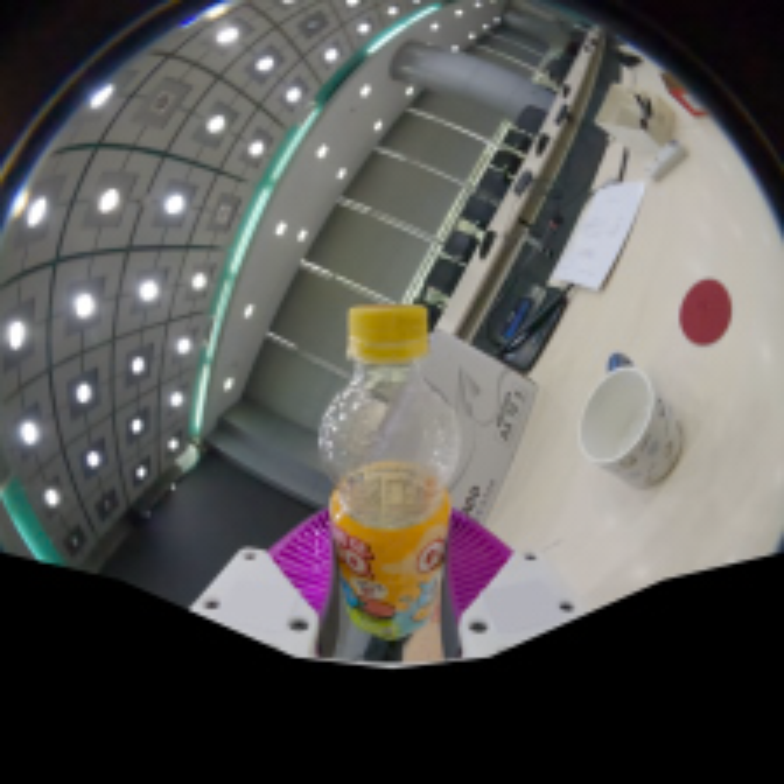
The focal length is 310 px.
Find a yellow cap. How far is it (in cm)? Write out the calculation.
Location: (397, 327)
Edge pixels: (388, 306), (388, 362)
Size in the image = 362 - 306 = 56 px
Real size ≈ 1.7 cm
Distance = focal length * real size / size in the image = 310 * 1.7 / 56 = 9.4 cm
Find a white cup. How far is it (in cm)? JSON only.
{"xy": [628, 428], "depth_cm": 25.4}
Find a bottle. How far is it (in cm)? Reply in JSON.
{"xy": [397, 544], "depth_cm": 10.1}
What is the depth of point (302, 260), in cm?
487.0
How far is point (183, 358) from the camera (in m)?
2.858
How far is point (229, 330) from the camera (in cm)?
364.6
